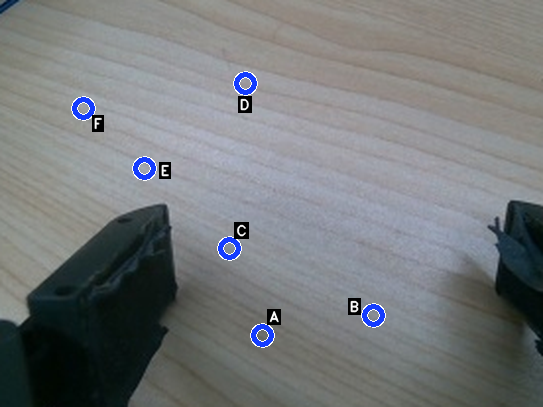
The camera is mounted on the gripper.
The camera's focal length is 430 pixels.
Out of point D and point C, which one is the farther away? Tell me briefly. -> Comparing point D with point C, the object at greater depth is point D.
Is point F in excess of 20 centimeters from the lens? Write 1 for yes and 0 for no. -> 0
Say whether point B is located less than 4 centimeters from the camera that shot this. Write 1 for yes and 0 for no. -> 0
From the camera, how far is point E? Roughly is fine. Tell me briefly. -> From where the picture was taken, point E is about 12 centimeters away.
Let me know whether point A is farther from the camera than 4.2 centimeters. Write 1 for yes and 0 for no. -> 1
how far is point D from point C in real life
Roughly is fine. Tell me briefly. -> The distance separating point C and point D is roughly 6 centimeters.
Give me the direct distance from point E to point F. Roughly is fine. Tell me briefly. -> From point E to point F it is 3 centimeters.
